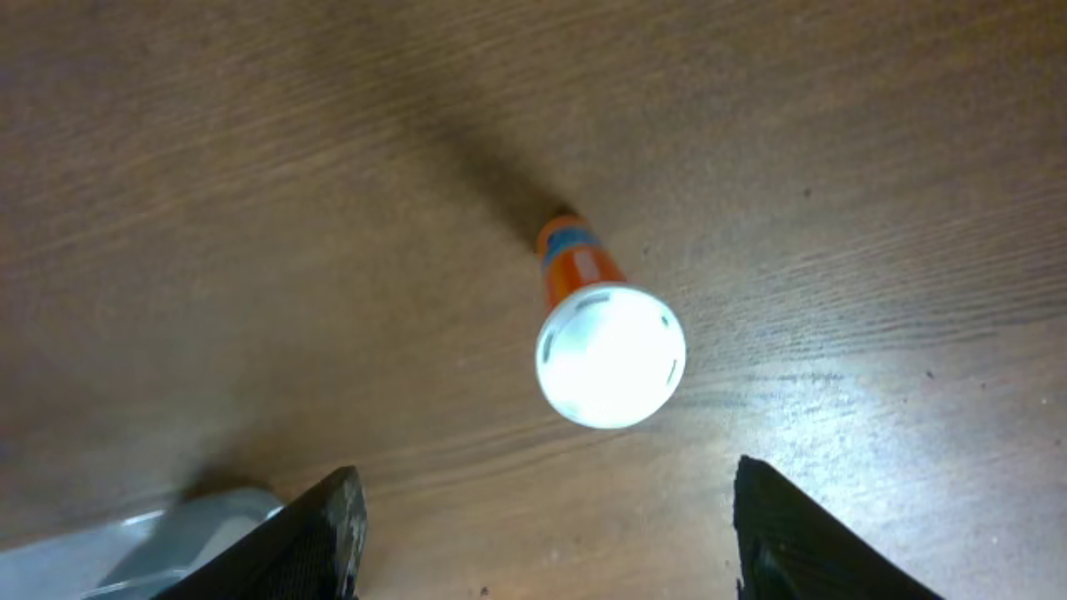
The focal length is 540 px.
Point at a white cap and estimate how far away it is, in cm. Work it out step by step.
Location: (609, 340)
Opposite edges: (537, 355), (684, 355)
Size in the image = 684 − 537 = 147 px
True size ≈ 3.4 cm
Depth = focal length × true size / size in the image = 540 × 3.4 / 147 = 12.5 cm
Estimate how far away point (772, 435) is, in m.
0.287
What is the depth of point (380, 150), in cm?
24.1
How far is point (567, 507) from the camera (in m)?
0.298
